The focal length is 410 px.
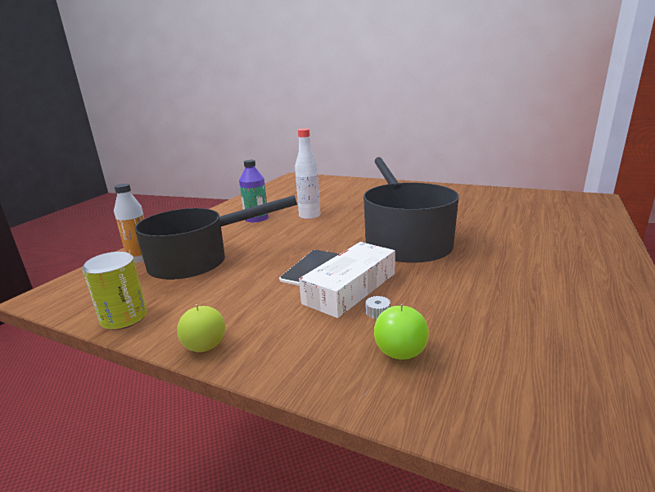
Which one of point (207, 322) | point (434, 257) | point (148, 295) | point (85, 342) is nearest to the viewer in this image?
point (207, 322)

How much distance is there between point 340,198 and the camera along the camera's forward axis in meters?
1.271

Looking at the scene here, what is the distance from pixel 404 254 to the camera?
835mm

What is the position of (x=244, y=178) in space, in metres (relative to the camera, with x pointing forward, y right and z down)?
(1.074, -0.217, -0.176)

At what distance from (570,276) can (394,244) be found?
0.325m

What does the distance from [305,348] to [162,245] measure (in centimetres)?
37.7

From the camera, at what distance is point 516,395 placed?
49.6cm

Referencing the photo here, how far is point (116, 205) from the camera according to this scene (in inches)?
34.12

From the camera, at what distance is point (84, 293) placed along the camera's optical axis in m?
0.788

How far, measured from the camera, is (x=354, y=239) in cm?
96.6

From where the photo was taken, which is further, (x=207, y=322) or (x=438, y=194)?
(x=438, y=194)

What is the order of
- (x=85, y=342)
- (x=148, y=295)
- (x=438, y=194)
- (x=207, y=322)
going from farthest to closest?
(x=438, y=194) → (x=148, y=295) → (x=85, y=342) → (x=207, y=322)

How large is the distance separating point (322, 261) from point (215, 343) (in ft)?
1.041

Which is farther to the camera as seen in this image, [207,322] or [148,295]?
[148,295]

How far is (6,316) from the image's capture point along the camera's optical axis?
74.6 centimetres

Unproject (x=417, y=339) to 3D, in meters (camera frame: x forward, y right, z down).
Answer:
(0.534, 0.118, 0.122)

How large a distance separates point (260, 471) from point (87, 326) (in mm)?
765

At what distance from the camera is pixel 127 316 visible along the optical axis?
0.665 m

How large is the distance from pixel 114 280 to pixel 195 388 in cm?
21.8

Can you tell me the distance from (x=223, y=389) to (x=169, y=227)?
1.690ft

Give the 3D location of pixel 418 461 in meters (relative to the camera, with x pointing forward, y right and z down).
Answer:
(0.430, 0.095, 0.225)

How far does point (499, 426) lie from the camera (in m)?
0.455

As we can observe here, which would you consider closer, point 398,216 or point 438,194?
point 398,216
